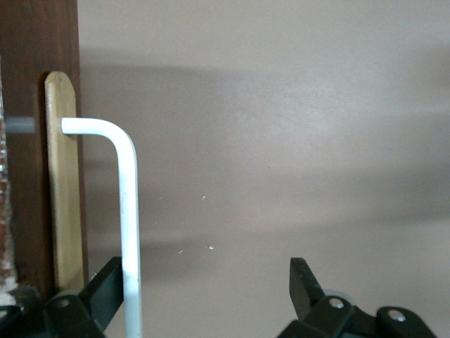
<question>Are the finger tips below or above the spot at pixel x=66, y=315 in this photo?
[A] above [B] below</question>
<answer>A</answer>
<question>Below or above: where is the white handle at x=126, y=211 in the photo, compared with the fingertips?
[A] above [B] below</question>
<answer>A</answer>
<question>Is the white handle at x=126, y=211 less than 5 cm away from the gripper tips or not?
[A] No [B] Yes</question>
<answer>A</answer>
